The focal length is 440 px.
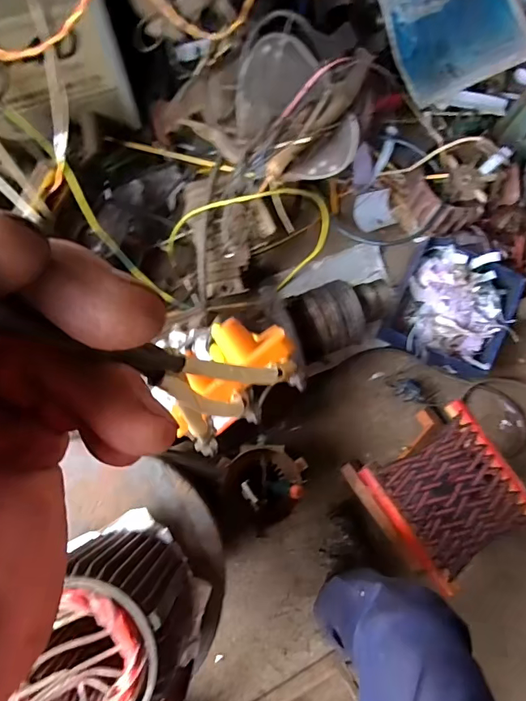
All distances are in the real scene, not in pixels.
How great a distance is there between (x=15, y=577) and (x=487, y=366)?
0.995 metres

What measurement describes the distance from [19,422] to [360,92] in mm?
947

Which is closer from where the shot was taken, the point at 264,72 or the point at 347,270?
the point at 264,72

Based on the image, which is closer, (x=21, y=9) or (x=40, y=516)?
(x=40, y=516)

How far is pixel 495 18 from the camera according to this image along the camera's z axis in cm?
114.1

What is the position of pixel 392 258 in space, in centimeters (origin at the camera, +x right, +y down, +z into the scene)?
(30.2, -20.7, 106.1)

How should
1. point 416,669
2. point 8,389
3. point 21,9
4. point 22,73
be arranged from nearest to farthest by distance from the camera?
point 8,389 → point 416,669 → point 21,9 → point 22,73

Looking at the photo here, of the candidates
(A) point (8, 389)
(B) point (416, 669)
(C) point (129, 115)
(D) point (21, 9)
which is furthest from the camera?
(C) point (129, 115)

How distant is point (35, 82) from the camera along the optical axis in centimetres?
87.0

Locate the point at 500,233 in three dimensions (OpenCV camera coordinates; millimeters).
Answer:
(560, -268, 1079)

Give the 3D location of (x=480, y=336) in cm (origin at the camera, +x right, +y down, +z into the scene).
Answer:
(47.7, -2.4, 97.5)

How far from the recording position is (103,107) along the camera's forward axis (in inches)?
37.04

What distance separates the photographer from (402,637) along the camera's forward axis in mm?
471

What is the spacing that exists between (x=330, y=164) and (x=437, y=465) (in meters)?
0.579

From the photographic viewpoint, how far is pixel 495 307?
0.979 metres

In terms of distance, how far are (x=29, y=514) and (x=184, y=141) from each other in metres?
1.091

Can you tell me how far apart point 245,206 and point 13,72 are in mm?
469

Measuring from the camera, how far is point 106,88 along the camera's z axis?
0.883 m

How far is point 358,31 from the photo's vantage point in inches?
43.98

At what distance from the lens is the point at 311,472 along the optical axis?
0.967 metres

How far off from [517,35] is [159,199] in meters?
0.939

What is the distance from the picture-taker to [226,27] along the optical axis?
0.754 metres

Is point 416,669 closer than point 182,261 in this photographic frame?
Yes
